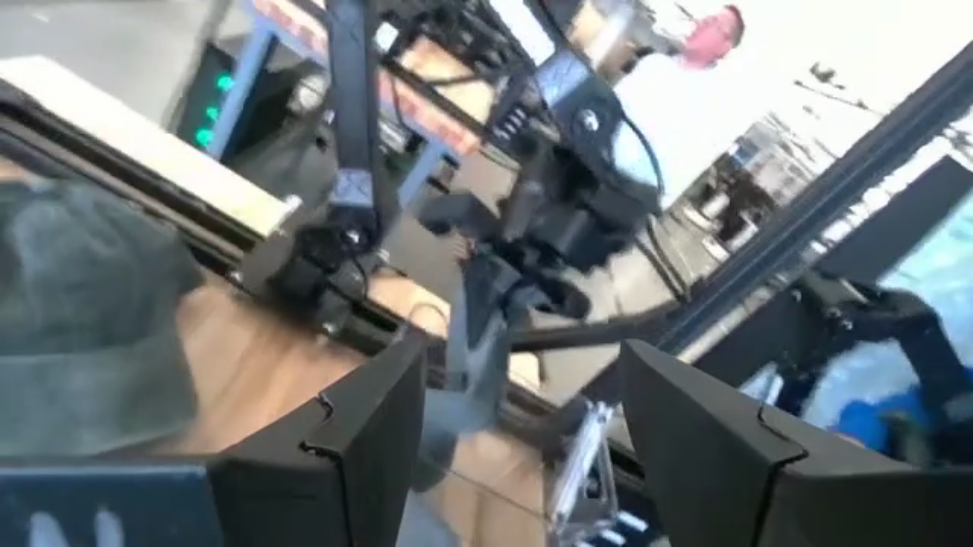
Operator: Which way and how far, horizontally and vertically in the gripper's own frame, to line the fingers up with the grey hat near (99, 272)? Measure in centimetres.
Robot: 29.8cm to the left and 6.3cm down
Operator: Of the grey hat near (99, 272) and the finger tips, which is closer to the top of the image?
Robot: the grey hat near (99, 272)
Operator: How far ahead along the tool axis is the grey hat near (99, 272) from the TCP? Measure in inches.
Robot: 9.4in
